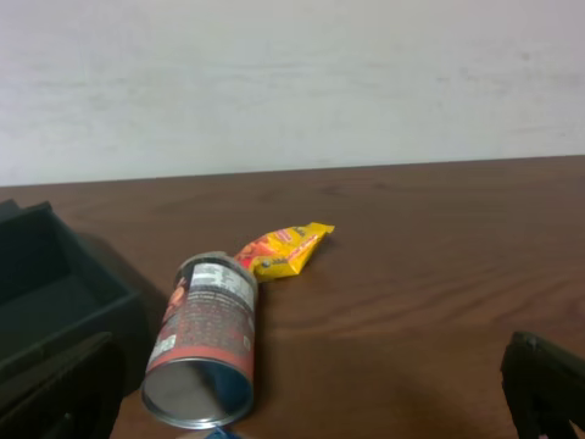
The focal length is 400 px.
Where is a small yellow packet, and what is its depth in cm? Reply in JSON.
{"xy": [276, 255], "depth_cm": 37.6}
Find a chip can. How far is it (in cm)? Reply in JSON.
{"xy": [196, 388], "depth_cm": 23.2}
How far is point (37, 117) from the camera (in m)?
0.537
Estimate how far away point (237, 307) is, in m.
0.270
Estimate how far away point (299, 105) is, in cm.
55.8
